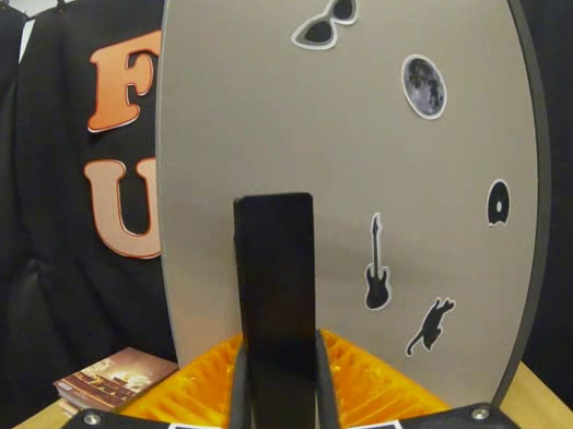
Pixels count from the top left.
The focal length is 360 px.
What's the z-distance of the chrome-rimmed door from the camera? not in the image
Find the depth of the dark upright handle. 14.3 cm
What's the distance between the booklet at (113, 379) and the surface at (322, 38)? 74.0 cm
